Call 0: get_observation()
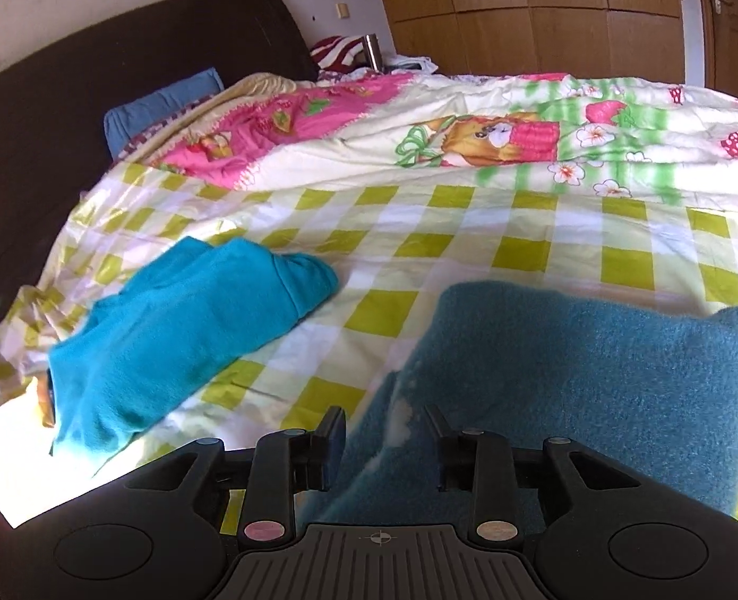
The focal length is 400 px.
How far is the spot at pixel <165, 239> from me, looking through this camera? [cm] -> The camera is separated from the spot at pixel <165, 239> by 58.9 cm.
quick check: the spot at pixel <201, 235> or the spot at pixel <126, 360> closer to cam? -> Comparing the spot at pixel <201, 235> with the spot at pixel <126, 360>, the nearer to the camera is the spot at pixel <126, 360>.
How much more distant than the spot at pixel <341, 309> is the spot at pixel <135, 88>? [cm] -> In this image, the spot at pixel <135, 88> is behind the spot at pixel <341, 309> by roughly 41.8 cm.
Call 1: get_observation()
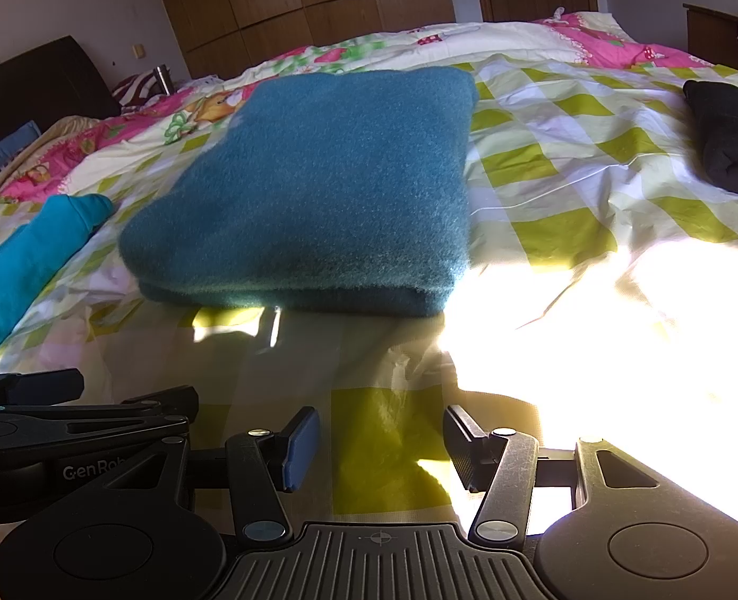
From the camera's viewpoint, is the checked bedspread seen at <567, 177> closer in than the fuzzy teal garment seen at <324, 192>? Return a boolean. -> false
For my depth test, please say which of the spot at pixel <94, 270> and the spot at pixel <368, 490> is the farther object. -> Between the spot at pixel <94, 270> and the spot at pixel <368, 490>, the object deeper in the scene is the spot at pixel <94, 270>.
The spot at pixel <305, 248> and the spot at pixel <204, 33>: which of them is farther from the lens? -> Ranking the spot at pixel <305, 248> and the spot at pixel <204, 33> by depth, the farther comes out as the spot at pixel <204, 33>.
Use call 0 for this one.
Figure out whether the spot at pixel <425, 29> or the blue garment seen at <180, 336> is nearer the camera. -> Looking at the blue garment seen at <180, 336> and the spot at pixel <425, 29>, what sits nearer the lens is the blue garment seen at <180, 336>.
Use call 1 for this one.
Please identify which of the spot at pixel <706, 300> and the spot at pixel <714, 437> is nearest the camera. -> The spot at pixel <706, 300> and the spot at pixel <714, 437> differ in depth, and the closer of them is the spot at pixel <714, 437>.
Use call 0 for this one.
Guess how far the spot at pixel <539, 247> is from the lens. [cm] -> The photo places the spot at pixel <539, 247> at a depth of 37.7 cm.
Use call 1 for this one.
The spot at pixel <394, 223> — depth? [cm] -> The spot at pixel <394, 223> is at a depth of 18.6 cm.
